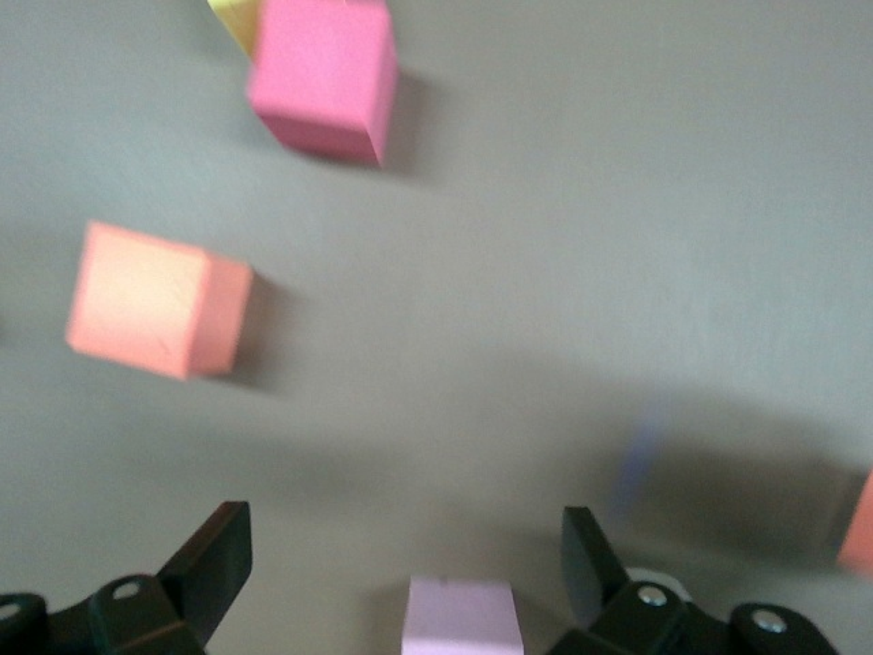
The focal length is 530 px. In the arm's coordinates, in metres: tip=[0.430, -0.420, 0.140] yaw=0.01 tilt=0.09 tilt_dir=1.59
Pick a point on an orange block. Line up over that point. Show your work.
Orange block: pixel (158, 306)
Spot straight below the gripper: (424, 440)
Error right in the picture ~ -0.124 m
Error up in the picture ~ 0.078 m
Picture right, in the arm's axes = (cos(yaw), sin(yaw)) = (cos(0.01), sin(0.01)) = (1.000, 0.010)
Picture up, in the arm's axes = (-sin(yaw), cos(yaw)) = (-0.010, 1.000)
Move = error right * picture right + error up * picture up = -0.124 * (1.000, 0.010) + 0.078 * (-0.010, 1.000) = (-0.125, 0.077) m
Goal = tip + move = (0.430, -0.420) + (-0.125, 0.077) = (0.305, -0.343) m
Length of the move = sqrt((-0.125)**2 + 0.077**2) = 0.147 m
Lined up before moving (within 0.02 m)? 0.147 >= 0.02, so no
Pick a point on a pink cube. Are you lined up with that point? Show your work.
Pink cube: pixel (456, 617)
Spot straight below the gripper: (424, 440)
Error right in the picture ~ 0.017 m
Error up in the picture ~ -0.084 m
Picture right, in the arm's axes = (cos(yaw), sin(yaw)) = (cos(0.01), sin(0.01)) = (1.000, 0.010)
Picture up, in the arm's axes = (-sin(yaw), cos(yaw)) = (-0.010, 1.000)
Move = error right * picture right + error up * picture up = 0.017 * (1.000, 0.010) + (-0.084) * (-0.010, 1.000) = (0.018, -0.084) m
Goal = tip + move = (0.430, -0.420) + (0.018, -0.084) = (0.448, -0.504) m
Length of the move = sqrt(0.018**2 + (-0.084)**2) = 0.086 m
Lined up (within 0.02 m)? 0.086 >= 0.02, so no
